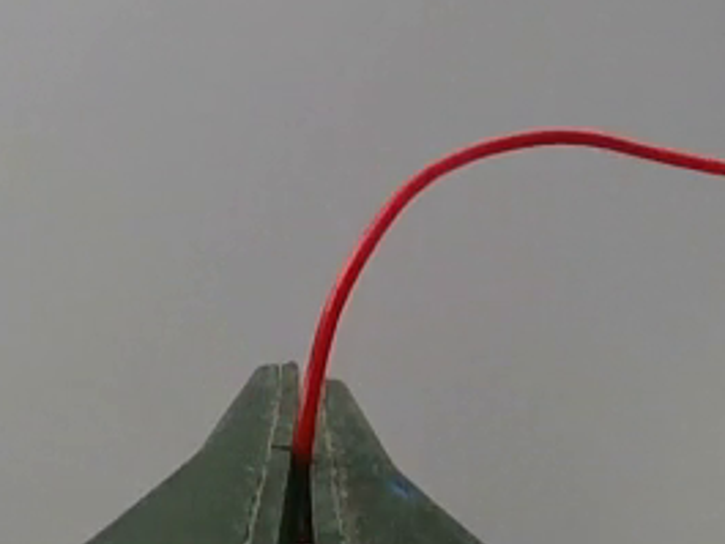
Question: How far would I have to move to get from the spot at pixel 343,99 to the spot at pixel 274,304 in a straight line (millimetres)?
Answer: 130 mm

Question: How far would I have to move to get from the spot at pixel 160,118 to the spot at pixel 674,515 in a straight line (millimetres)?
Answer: 425 mm

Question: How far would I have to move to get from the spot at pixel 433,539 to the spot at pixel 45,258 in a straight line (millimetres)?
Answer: 536 mm

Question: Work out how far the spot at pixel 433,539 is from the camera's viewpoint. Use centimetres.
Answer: 8.7 cm

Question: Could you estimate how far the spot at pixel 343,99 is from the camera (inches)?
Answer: 25.4 in

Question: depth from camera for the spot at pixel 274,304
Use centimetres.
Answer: 63.4 cm

